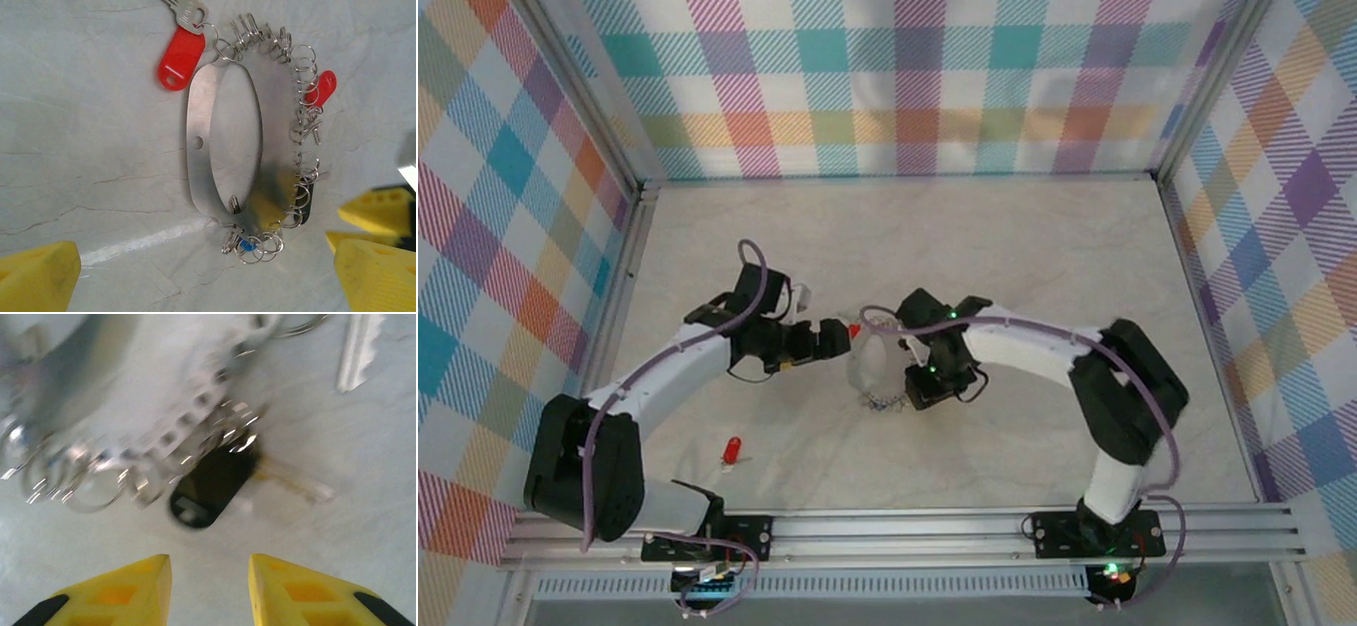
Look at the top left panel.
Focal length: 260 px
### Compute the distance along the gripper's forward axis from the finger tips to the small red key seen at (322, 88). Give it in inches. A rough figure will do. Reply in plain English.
The fingertips would draw even with the small red key seen at (322, 88) after a forward move of 7 in.

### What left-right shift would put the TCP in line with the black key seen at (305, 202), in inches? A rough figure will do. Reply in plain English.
Measured sideways from the fingers, the position of the black key seen at (305, 202) is 4 in right.

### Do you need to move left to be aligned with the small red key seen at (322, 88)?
No

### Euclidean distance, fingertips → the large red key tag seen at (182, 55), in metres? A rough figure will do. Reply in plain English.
Distance from the claw tips to the large red key tag seen at (182, 55) is estimated at 0.13 m.

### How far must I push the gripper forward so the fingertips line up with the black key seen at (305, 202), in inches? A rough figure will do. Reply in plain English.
Only counting the approach direction, the black key seen at (305, 202) is forward of the fingertip plane by 5 in.

